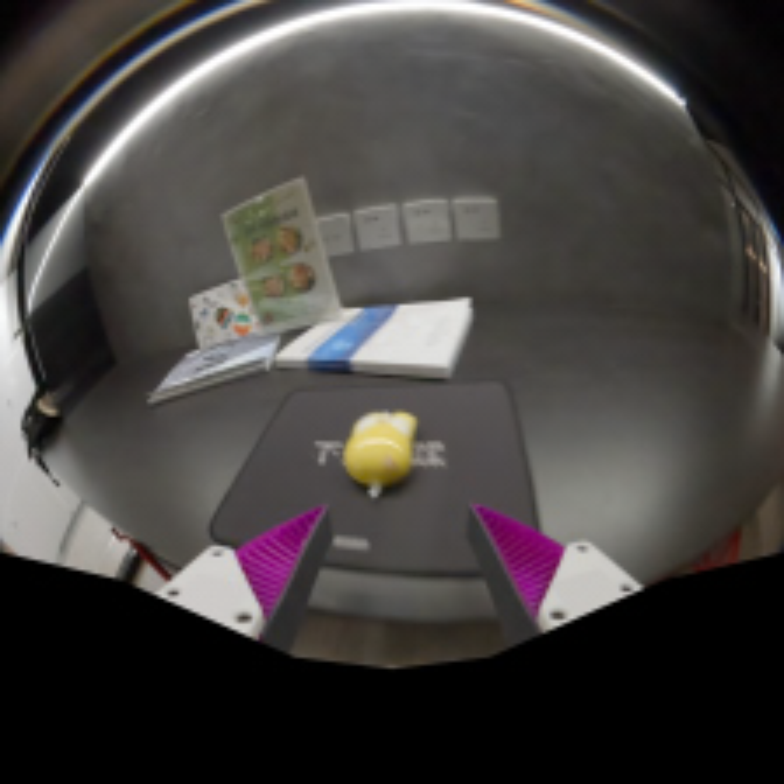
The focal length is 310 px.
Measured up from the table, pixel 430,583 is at zero inches.
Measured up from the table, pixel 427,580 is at zero inches.
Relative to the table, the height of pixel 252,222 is eleven inches.
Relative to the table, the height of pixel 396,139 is fifteen inches.
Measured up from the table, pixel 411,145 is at fifteen inches.
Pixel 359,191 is eleven inches above the table.
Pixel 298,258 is seven inches above the table.
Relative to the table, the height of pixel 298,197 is twelve inches.
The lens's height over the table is nine inches.
